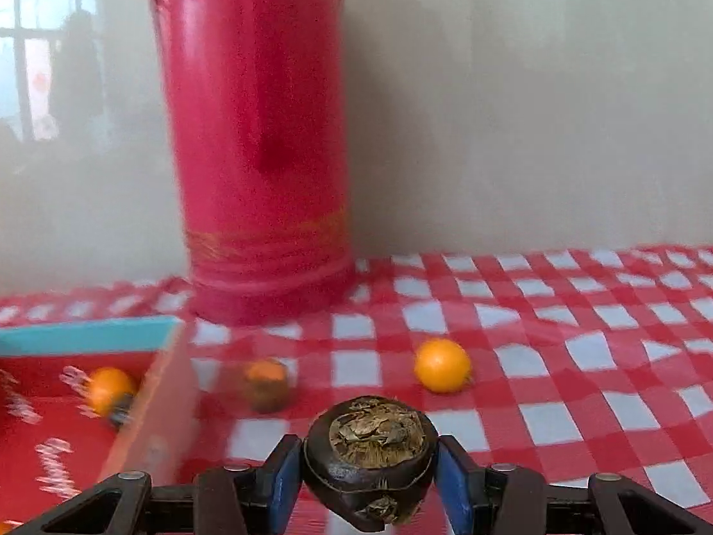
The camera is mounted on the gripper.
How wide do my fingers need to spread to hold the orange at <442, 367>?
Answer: 0.034 m
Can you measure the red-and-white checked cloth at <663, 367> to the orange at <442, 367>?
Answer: 0.166 m
